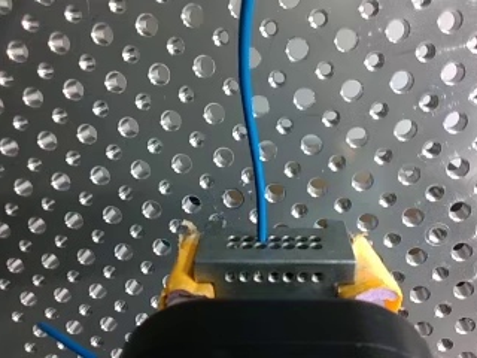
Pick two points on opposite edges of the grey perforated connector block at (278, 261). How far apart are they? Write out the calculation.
Real size ≈ 4.0 cm
Edge pixels: (195, 265), (353, 259)
Size in pixels = √((353 - 195)² + (265 - 259)²) = 158 px
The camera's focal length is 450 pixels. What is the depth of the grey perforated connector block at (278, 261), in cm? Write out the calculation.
Depth = focal length · real size / size in pixels = 450 · 4.0 / 158 = 11.4 cm
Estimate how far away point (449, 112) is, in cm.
18.7
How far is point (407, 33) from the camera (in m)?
0.179
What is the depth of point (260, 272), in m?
0.115
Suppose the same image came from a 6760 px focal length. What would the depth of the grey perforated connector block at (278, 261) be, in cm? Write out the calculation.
Depth = focal length · real size / size in pixels = 6760 · 4.0 / 158 = 171.1 cm
